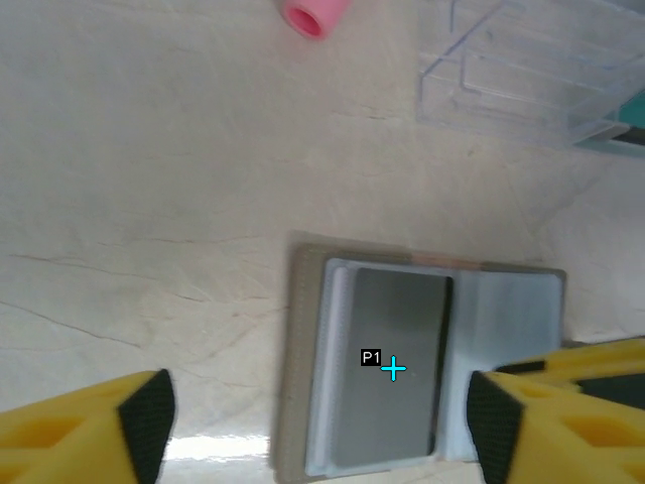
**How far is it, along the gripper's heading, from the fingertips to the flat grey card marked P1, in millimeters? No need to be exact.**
The flat grey card marked P1 is 67 mm ahead.

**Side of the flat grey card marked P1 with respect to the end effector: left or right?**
The flat grey card marked P1? right.

